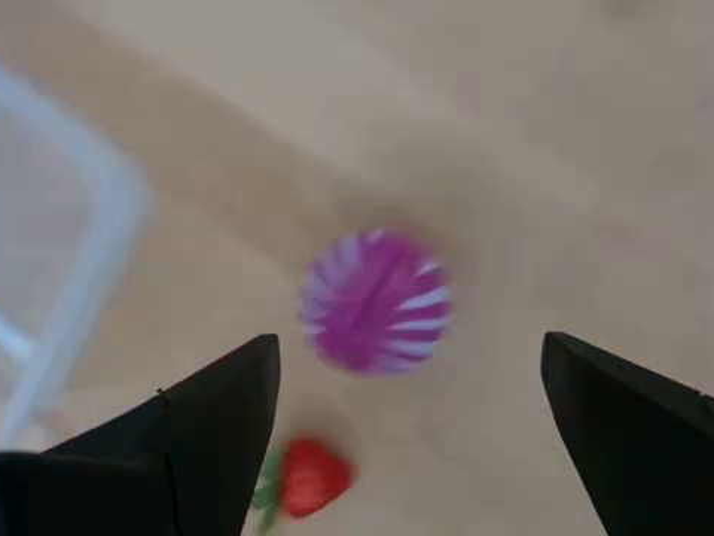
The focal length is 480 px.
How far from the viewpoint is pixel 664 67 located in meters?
0.159

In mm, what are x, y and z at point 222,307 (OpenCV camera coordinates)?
(-61, 18, 218)

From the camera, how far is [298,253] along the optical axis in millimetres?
204

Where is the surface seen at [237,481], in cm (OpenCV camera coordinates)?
(-2.0, 3.6, 8.1)

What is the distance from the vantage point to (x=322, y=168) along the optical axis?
194mm

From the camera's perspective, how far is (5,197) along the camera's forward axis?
232 millimetres

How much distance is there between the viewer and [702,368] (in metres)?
0.178

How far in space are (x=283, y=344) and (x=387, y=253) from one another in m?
0.078

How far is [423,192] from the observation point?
7.37 inches

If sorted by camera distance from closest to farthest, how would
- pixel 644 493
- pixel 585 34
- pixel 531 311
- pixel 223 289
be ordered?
pixel 644 493, pixel 585 34, pixel 531 311, pixel 223 289

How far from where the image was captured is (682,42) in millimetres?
157

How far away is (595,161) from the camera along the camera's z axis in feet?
0.560

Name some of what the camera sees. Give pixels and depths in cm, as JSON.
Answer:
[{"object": "small red strawberry", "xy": [314, 475], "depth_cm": 19.7}, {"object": "round magenta ball", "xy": [377, 300], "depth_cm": 16.3}]

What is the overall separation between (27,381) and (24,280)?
0.187 feet

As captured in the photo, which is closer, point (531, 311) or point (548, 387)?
point (548, 387)

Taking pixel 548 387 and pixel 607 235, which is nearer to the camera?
pixel 548 387

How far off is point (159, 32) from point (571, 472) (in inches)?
9.82

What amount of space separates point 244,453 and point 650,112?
0.168 metres
